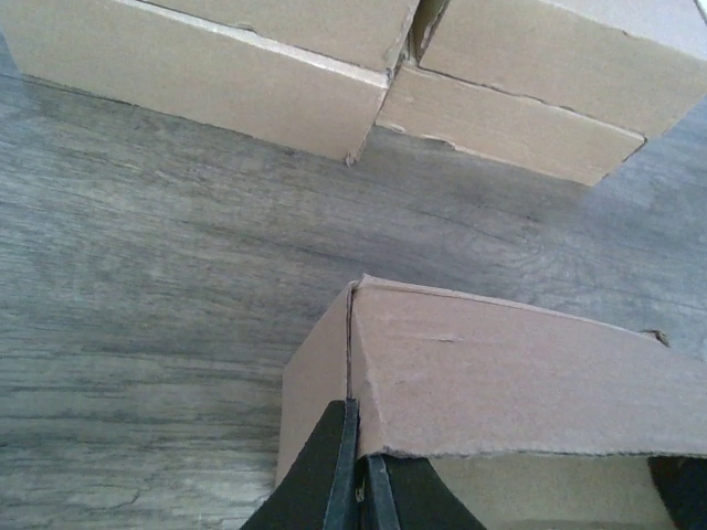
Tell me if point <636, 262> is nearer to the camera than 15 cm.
No
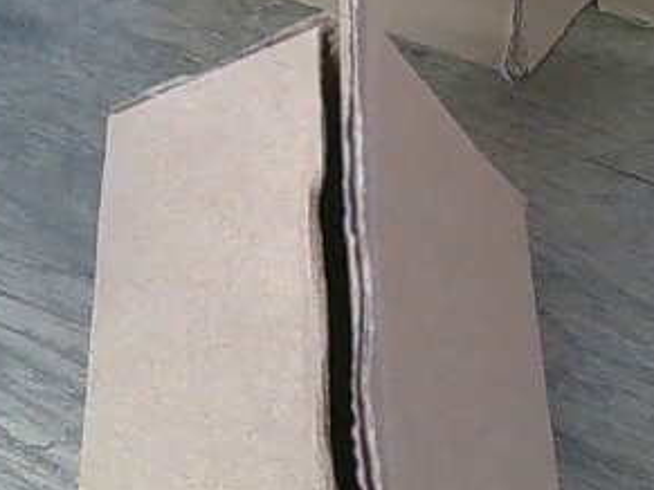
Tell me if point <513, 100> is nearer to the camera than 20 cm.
No
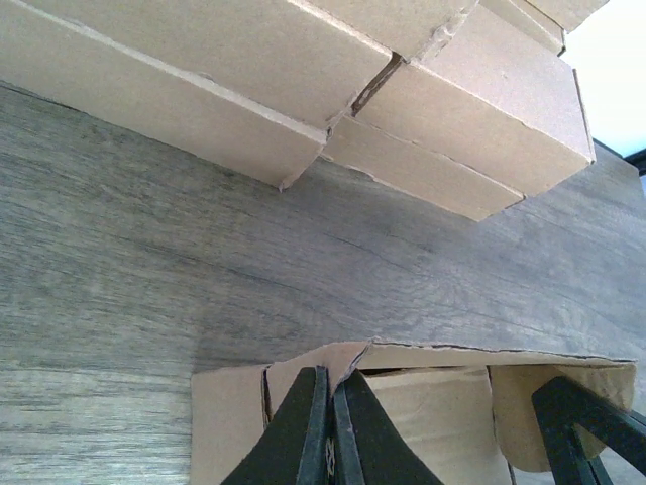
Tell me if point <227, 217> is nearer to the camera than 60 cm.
Yes
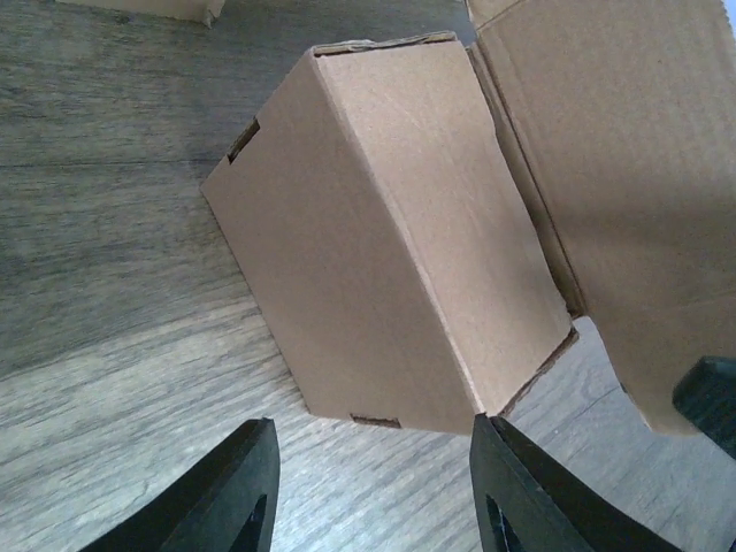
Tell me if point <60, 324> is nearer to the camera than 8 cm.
No
